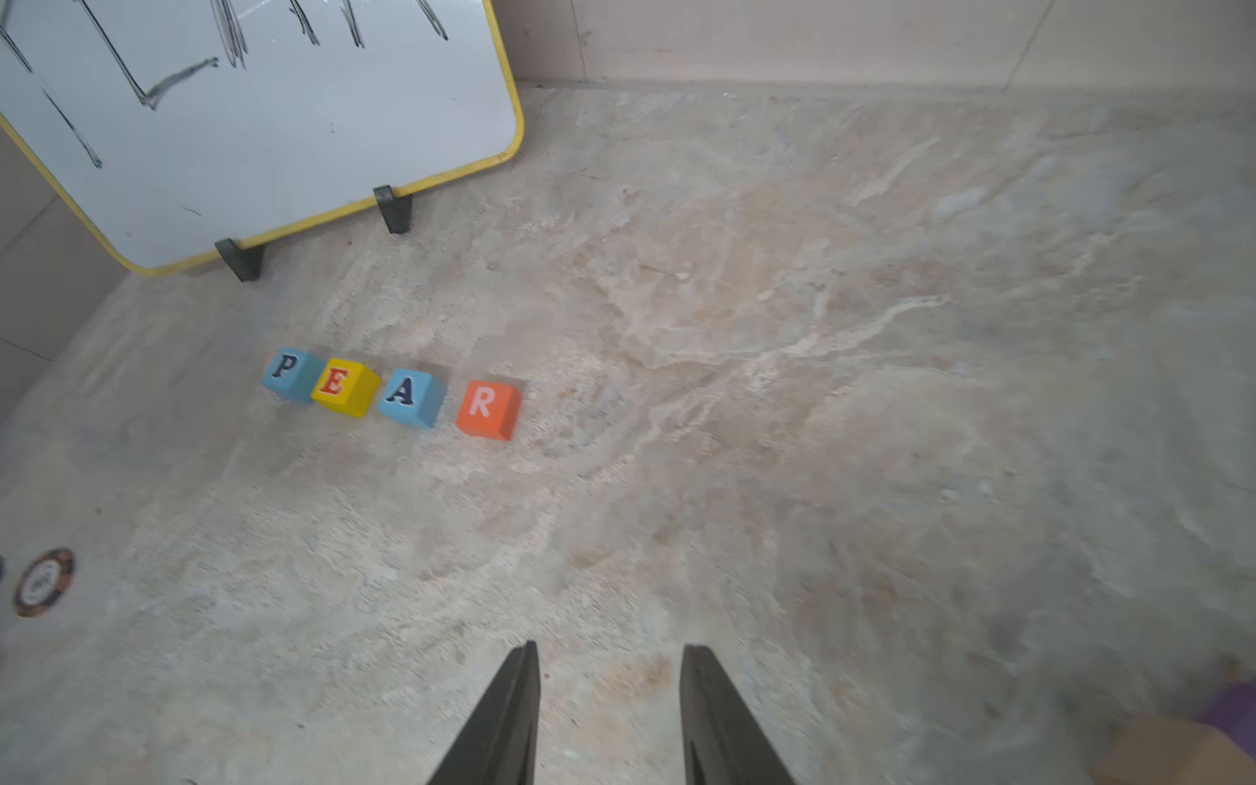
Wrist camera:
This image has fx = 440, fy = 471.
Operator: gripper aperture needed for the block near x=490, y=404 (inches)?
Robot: 1.4
